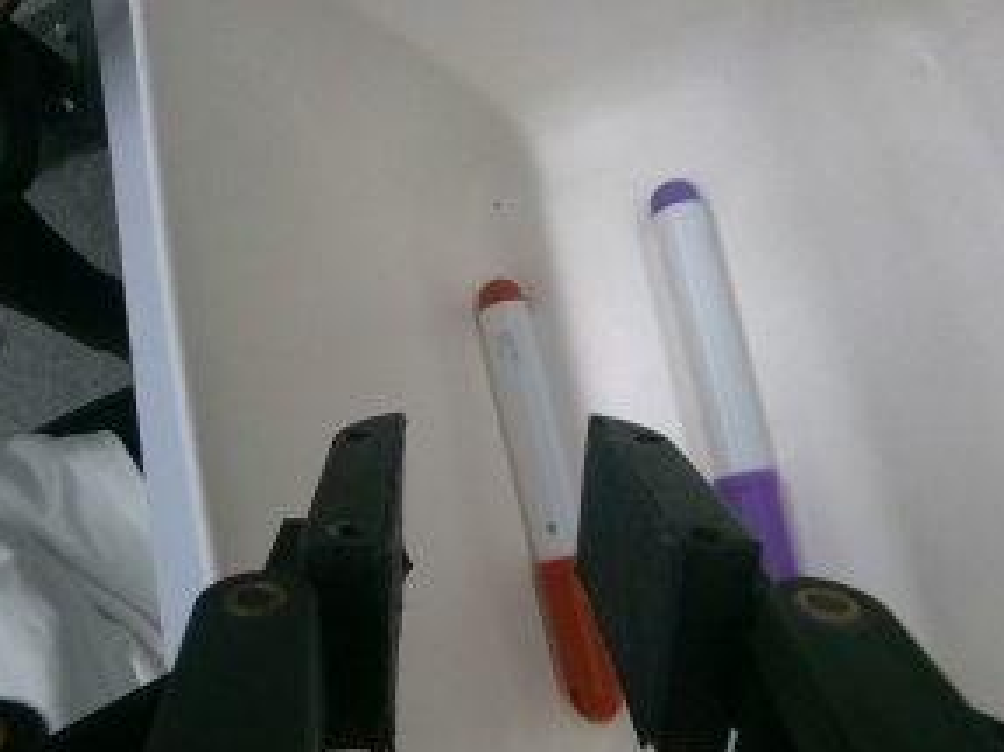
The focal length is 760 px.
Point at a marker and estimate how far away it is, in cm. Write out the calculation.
Position in the image: (519, 389)
Endpoints: (496, 280), (596, 720)
Size in pixels = √((596 − 496)² + (720 − 280)²) = 451 px
True size ≈ 13.2 cm
Distance = focal length × true size ÷ size in pixels = 760 × 13.2 ÷ 451 = 22.2 cm
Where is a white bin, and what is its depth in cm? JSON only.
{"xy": [407, 148], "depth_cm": 20.8}
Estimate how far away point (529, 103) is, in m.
0.240
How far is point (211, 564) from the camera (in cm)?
10.9
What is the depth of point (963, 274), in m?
0.200
